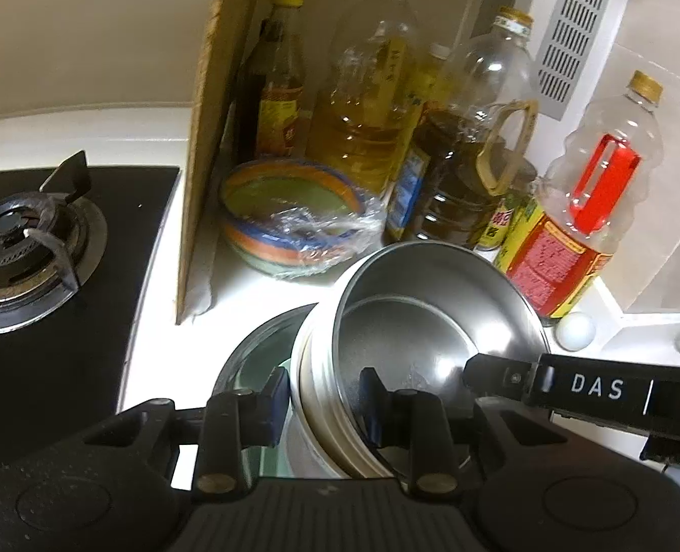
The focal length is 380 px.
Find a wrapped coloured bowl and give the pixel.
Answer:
[293, 216]

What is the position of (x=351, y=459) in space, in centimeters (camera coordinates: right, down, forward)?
(0.4, 6.0, 11.4)

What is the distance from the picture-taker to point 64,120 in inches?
16.97

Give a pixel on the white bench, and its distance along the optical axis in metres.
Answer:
(160, 277), 0.325 metres

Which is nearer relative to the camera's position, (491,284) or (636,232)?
(491,284)

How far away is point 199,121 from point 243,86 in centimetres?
21.9

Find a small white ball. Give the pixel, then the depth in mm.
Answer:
(575, 332), 352 mm

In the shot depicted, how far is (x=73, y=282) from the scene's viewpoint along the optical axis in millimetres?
267

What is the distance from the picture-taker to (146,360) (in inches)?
10.45

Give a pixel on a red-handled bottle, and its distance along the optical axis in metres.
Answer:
[588,201], 0.286 metres

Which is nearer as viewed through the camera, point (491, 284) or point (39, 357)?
point (491, 284)

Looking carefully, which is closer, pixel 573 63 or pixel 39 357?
pixel 39 357

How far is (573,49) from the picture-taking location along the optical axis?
341mm

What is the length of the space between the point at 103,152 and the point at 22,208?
19.4cm

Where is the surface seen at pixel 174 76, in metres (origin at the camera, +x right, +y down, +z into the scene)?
(-0.233, -0.286, 0.445)

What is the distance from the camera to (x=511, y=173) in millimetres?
319

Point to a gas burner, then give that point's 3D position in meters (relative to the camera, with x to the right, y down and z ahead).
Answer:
[18,247], at (-0.290, -0.028, 0.248)

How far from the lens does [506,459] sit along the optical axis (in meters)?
0.063

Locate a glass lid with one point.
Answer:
(255, 347)

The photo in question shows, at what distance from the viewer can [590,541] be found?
3.7cm

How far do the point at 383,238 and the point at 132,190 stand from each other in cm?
30.5

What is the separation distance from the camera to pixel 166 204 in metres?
0.390

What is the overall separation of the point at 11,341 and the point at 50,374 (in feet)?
0.198
